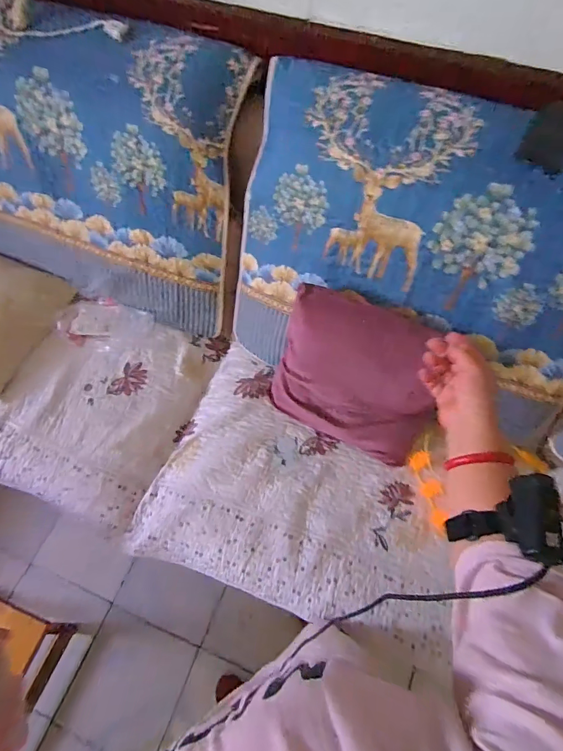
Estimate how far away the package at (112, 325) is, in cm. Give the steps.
Opposite edges: (56, 324), (154, 317)
Physical span ~ 27.8 cm
Span in the image = sqrt((154 - 56)**2 + (324 - 317)**2) = 98 px
Focal length ~ 380 px
Distance = focal length * physical span / span in the image = 380 * 27.8 / 98 = 107.8 cm
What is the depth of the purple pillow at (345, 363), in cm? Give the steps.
Opposite edges: (280, 357), (435, 414)
Physical span ~ 39.5 cm
Span in the image = sqrt((435 - 280)**2 + (414 - 357)**2) = 165 px
Distance = focal length * physical span / span in the image = 380 * 39.5 / 165 = 91.0 cm
